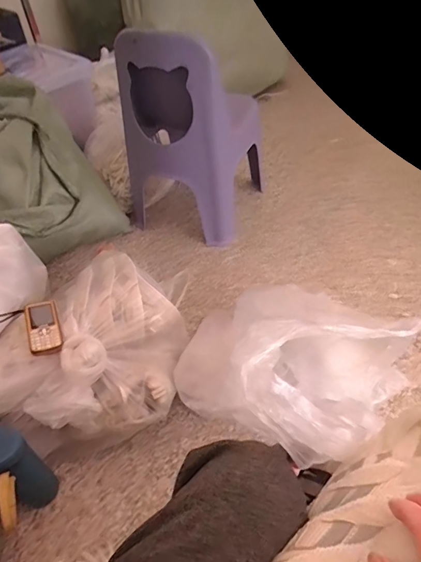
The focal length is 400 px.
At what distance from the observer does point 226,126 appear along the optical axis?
1.033 m

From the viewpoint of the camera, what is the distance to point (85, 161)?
1123 mm

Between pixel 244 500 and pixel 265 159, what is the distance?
136.5 centimetres

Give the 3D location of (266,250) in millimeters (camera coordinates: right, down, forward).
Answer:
(166, -91, 1203)

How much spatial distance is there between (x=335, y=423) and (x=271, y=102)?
1745 mm

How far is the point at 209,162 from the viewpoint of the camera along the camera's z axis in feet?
3.544

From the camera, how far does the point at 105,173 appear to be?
4.039 ft

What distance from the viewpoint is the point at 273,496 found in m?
0.348

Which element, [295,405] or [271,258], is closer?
[295,405]

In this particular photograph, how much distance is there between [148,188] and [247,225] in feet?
1.078

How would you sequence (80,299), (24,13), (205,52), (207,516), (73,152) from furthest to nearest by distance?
(24,13) → (73,152) → (205,52) → (80,299) → (207,516)

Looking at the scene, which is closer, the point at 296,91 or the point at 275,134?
the point at 275,134

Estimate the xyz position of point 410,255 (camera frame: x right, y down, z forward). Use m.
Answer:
(0.582, -0.075, 1.170)

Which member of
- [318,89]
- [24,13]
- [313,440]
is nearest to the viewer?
[313,440]

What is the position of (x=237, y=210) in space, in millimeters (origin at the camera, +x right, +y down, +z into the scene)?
(87, -229, 1311)

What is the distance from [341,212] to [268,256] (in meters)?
0.326

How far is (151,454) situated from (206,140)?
2.485 feet

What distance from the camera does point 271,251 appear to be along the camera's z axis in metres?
1.201

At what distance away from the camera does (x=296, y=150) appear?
1583 mm

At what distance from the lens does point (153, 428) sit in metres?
0.856

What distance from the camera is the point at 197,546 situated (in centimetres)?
32.2

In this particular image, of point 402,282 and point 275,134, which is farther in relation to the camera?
point 275,134

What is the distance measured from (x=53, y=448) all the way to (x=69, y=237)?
0.558 m
